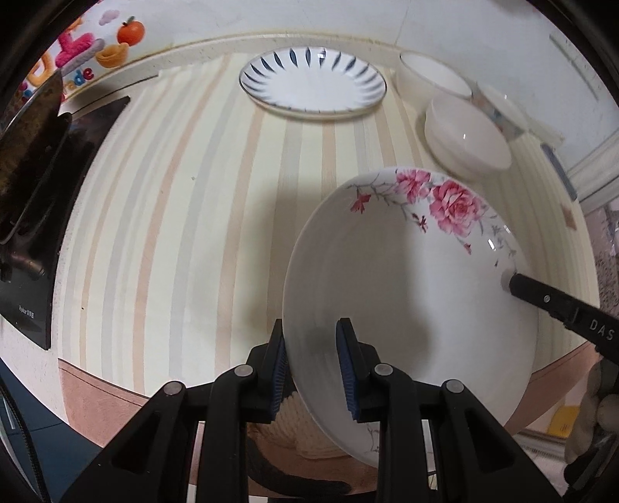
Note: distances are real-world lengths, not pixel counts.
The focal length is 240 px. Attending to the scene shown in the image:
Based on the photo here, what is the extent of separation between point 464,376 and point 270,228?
0.644ft

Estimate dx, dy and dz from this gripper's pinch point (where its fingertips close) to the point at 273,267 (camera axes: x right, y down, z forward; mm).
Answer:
(-29, -31, 53)

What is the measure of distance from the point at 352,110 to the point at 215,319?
0.240m

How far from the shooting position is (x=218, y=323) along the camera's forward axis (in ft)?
0.554

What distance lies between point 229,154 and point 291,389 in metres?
0.218

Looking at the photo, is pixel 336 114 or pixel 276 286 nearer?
pixel 276 286

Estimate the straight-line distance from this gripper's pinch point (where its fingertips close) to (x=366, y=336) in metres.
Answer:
0.038

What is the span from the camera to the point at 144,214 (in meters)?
0.186

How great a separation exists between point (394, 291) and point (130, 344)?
221 millimetres

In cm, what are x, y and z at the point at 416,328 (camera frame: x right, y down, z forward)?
(7.5, 4.7, 15.4)

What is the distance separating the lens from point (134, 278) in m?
0.170

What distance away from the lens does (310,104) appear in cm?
23.6

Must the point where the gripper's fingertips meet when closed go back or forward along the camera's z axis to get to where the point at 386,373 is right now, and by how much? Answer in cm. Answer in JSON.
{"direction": "back", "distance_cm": 5.9}

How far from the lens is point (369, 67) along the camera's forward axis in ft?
0.763

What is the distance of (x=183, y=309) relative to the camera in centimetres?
16.8

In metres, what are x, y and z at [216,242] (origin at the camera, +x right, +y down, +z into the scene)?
(-0.078, -0.017, 0.185)

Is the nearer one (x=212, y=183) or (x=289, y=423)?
(x=289, y=423)

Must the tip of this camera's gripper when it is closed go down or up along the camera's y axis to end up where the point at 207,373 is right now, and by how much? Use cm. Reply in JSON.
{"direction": "down", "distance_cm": 5.1}

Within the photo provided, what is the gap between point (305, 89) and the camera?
0.801 ft

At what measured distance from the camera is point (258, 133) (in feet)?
0.716

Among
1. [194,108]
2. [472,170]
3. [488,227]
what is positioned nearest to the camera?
[488,227]

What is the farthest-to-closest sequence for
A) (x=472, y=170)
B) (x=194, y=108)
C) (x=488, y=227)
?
(x=194, y=108)
(x=472, y=170)
(x=488, y=227)

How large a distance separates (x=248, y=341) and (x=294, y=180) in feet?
0.464

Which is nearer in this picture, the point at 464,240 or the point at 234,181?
the point at 464,240

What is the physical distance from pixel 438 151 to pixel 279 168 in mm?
167

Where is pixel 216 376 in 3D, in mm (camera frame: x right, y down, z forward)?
(-73, 87, 158)

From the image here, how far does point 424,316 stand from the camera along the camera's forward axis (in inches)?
6.15
